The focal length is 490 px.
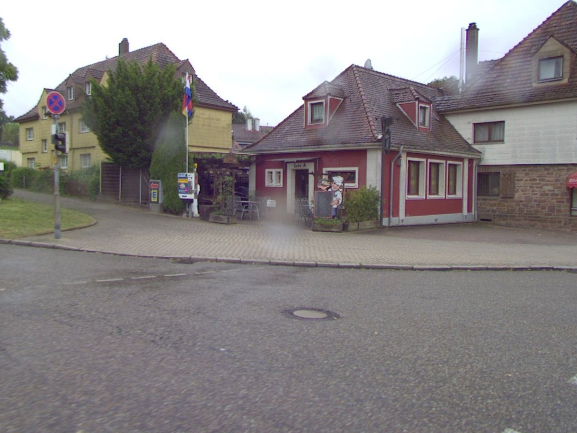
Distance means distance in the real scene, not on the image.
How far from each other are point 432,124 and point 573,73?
671cm

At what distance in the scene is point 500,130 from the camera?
27118 mm

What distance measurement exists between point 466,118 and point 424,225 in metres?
8.80

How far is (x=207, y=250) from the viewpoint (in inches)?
490

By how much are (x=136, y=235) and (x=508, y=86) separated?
21501mm

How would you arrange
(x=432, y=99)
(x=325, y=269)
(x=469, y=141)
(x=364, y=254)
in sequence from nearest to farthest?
(x=325, y=269)
(x=364, y=254)
(x=432, y=99)
(x=469, y=141)

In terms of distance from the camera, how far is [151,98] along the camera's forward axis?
20.2m

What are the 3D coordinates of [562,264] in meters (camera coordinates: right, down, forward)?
(6.80, 1.15, 13.61)

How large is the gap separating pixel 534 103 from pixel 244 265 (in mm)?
20324

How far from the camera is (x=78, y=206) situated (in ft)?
68.2

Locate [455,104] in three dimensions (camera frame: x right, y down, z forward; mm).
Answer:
(8872, -5840, 27879)

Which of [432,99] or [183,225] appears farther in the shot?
[432,99]

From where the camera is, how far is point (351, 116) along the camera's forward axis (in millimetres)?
22132

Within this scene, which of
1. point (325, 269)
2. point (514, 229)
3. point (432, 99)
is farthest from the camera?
point (432, 99)

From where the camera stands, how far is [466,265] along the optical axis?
1259 cm

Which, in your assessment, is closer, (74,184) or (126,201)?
(126,201)

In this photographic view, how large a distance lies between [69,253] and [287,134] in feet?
47.9

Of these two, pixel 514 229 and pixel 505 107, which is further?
pixel 505 107

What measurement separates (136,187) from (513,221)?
1889cm

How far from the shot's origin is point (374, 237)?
54.5 ft

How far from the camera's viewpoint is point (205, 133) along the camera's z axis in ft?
115

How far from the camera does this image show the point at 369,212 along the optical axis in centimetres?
1909

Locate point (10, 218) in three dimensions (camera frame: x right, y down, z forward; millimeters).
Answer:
(-9224, 103, 15017)
